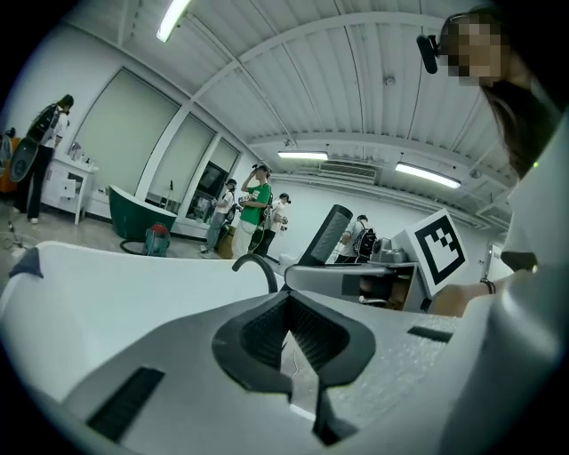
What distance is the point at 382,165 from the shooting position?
218.3 cm

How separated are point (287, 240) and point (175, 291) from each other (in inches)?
132.70

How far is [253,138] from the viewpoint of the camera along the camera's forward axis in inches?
122.05

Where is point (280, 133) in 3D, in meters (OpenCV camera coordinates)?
(-0.102, -2.064, 2.648)

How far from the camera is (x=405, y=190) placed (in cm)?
263.0

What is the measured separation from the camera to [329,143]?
2.416 m

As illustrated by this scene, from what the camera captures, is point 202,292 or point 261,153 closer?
point 202,292

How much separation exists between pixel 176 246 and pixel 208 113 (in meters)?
2.943

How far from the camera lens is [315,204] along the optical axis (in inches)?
147.51

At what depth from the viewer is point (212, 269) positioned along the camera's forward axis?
91.9 cm

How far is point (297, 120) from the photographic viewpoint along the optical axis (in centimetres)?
212.2

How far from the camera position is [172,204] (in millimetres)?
2442

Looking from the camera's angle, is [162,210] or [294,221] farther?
[294,221]

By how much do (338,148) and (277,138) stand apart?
1.336 m

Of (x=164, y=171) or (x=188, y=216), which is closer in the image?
(x=164, y=171)

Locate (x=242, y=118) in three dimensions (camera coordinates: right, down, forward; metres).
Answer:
(-0.951, -2.398, 2.444)

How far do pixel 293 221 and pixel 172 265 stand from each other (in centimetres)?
344.8
